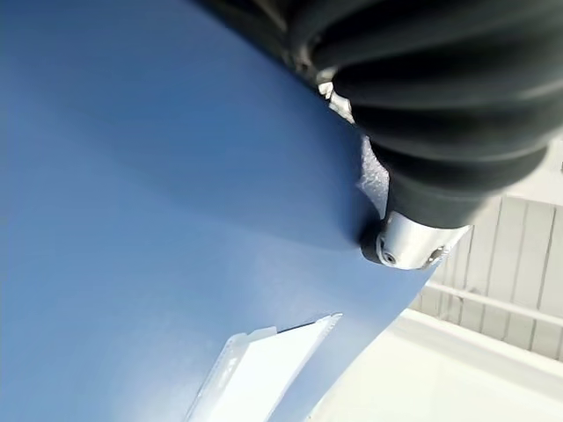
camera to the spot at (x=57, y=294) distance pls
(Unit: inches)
roughly 2.7 inches
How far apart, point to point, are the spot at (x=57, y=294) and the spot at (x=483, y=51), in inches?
roughly 3.9 inches
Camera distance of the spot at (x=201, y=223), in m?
roughly 0.079 meters
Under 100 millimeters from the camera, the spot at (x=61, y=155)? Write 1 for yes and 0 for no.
1
